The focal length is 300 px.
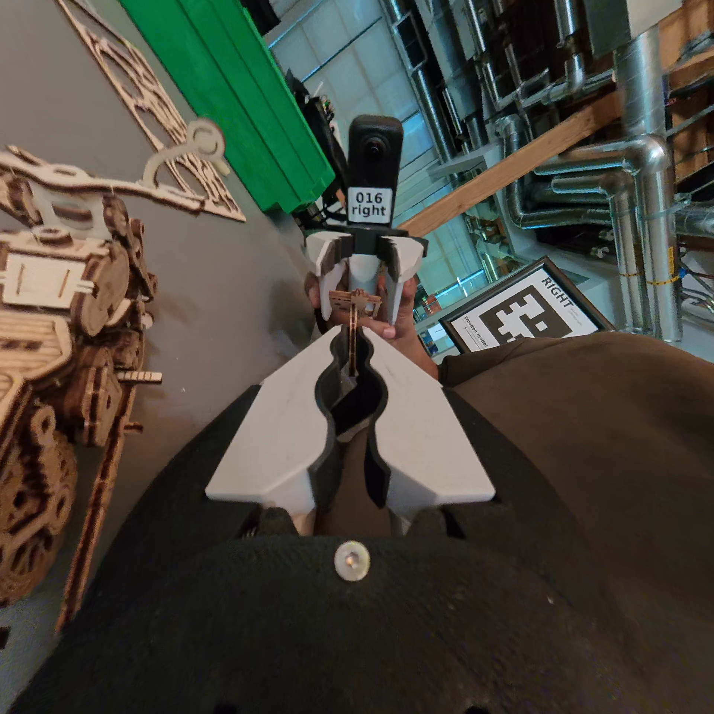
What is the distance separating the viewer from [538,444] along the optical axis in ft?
0.737

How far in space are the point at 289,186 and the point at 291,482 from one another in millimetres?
393

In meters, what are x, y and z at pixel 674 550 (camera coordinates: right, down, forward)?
(0.162, 0.099, 0.153)

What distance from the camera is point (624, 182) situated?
209.7cm

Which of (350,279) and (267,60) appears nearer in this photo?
(350,279)

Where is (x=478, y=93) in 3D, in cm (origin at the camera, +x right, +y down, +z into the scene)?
(168.8, -365.7, 415.2)

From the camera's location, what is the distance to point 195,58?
0.315 m

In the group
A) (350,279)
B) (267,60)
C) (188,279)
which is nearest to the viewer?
(188,279)

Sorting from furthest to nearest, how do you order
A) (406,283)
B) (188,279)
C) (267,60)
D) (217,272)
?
(267,60) → (406,283) → (217,272) → (188,279)

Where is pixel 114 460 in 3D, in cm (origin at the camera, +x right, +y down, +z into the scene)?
(-6.5, 2.8, 8.0)

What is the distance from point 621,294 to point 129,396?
11.984 feet

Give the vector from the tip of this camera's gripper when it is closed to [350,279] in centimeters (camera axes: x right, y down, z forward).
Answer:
(-0.6, -5.5, 11.7)

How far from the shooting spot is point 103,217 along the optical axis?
81 millimetres

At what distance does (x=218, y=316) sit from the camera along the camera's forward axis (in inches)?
7.63

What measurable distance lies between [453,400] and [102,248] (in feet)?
0.349

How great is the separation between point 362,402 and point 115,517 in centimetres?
30.1

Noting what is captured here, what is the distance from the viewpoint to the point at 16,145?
0.407 ft

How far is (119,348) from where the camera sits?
0.089 meters

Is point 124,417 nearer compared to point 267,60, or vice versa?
point 124,417

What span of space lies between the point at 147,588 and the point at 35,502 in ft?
0.116

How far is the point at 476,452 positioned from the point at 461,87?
570.9 cm

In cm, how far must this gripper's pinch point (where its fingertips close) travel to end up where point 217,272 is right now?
13.1

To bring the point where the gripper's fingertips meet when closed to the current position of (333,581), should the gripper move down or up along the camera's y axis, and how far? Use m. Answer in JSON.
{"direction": "down", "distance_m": 0.050}

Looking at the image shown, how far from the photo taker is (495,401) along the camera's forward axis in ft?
0.909

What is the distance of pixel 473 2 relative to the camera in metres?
3.259

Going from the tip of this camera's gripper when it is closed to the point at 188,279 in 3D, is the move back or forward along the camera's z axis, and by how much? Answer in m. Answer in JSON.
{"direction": "forward", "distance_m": 0.031}

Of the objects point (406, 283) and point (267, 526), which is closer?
point (267, 526)
